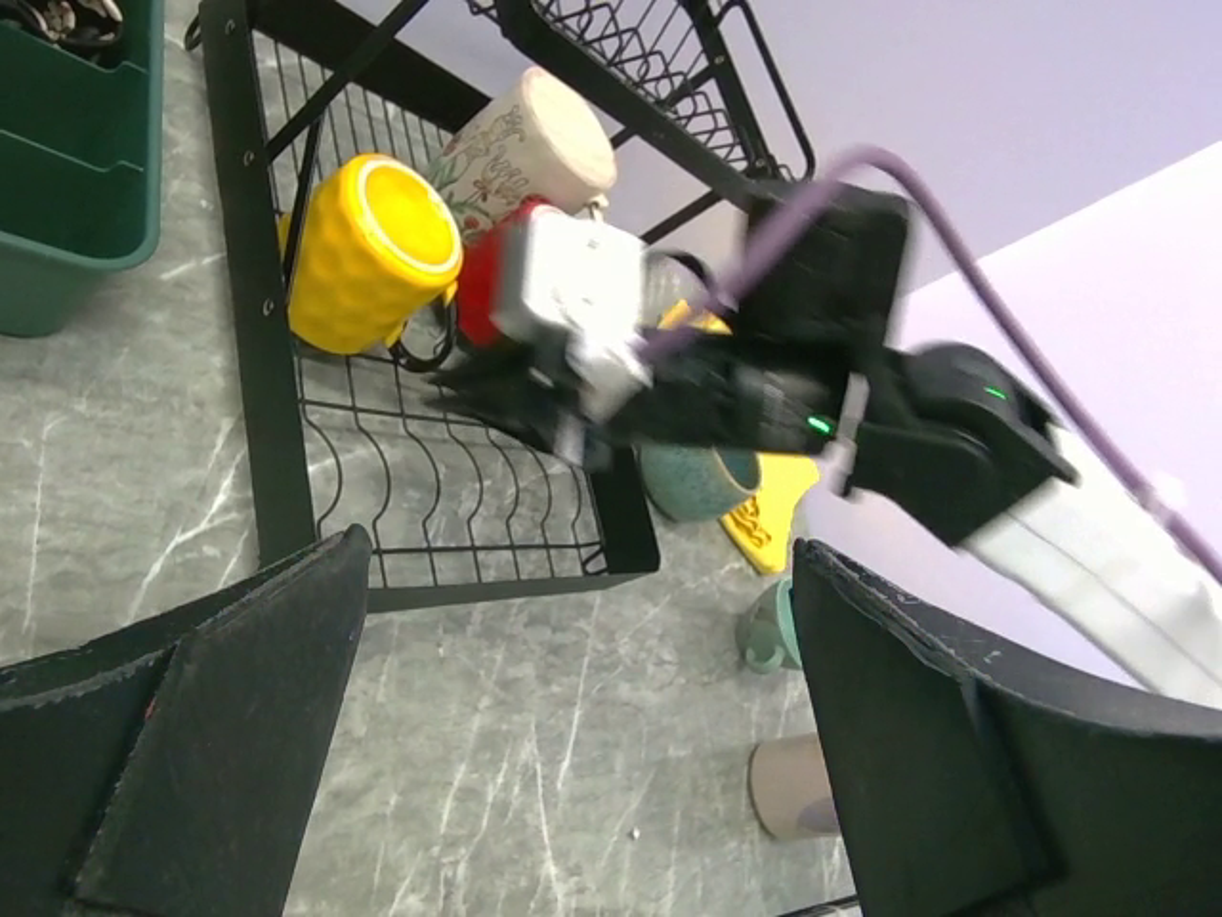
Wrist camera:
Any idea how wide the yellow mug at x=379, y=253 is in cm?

It's about 8.4 centimetres across.

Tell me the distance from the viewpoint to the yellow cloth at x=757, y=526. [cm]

80.5 centimetres from the camera.

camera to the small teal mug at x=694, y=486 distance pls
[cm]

Looks like 67.0 centimetres.

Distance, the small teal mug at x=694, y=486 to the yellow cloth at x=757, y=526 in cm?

Approximately 16.5 centimetres.

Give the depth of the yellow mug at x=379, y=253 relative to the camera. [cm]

About 38.5 centimetres.

